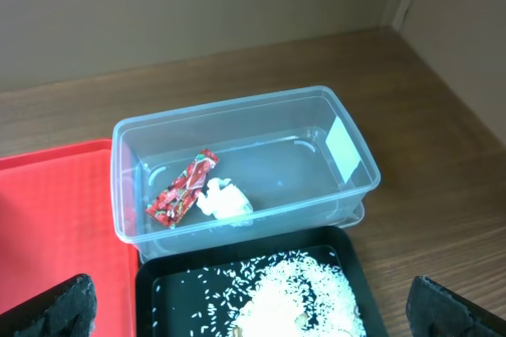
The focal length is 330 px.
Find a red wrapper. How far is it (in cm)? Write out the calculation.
Location: (168, 209)
Edges: (158, 220), (216, 156)
Span in the image = √((216 − 158)² + (220 − 156)²) = 86 px
Real span ≈ 12.9 cm
Depth = focal length × real span / span in the image = 330 × 12.9 / 86 = 49.5 cm
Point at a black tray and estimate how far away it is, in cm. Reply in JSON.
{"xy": [168, 306], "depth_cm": 39.9}
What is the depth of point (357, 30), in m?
0.739
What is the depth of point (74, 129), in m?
0.565
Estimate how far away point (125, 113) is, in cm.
58.8
